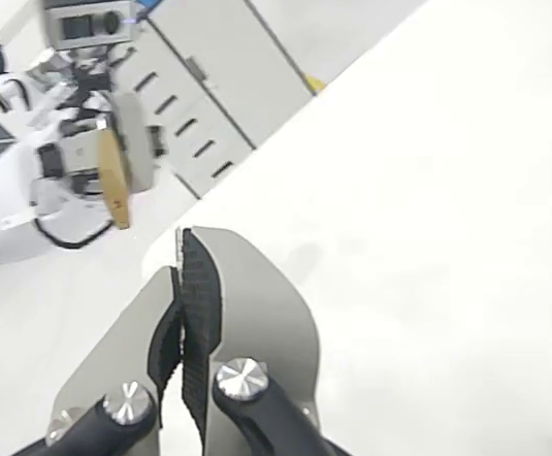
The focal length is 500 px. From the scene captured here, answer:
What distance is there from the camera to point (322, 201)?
0.51 metres

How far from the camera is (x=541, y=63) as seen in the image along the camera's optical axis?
17.85 inches

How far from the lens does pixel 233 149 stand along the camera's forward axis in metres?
2.53

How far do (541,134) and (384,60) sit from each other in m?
0.30

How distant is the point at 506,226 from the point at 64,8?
321 mm

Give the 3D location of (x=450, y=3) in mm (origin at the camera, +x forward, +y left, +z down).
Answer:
(644, -202, -262)

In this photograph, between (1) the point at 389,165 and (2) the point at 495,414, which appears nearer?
(2) the point at 495,414

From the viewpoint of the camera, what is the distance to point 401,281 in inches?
14.41

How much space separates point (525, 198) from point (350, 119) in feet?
0.91

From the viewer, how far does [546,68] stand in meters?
0.44

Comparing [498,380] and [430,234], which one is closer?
[498,380]

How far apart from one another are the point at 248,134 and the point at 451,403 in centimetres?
232.7

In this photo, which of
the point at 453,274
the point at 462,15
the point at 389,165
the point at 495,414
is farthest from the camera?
the point at 462,15

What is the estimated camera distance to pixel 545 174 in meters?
0.36

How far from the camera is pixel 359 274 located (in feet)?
1.31

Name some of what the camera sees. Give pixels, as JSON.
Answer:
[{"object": "padlock", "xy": [114, 182]}]

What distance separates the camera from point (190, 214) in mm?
715

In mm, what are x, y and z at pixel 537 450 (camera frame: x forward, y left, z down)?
(236, -115, 98)
